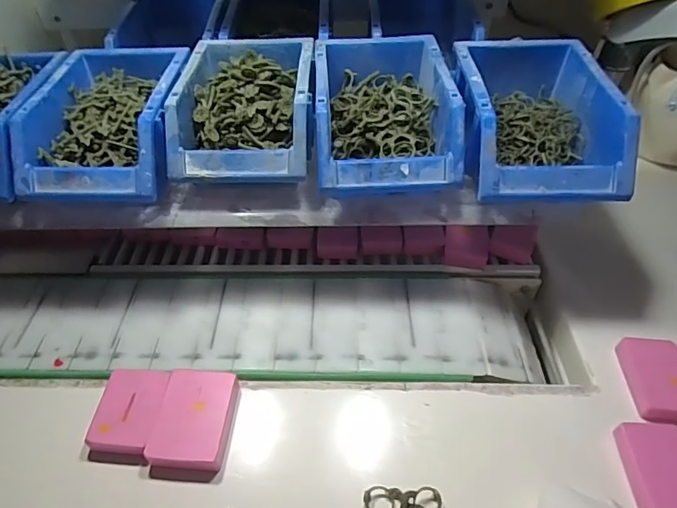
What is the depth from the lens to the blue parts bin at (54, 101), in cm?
43.8
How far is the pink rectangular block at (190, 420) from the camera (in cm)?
38.4
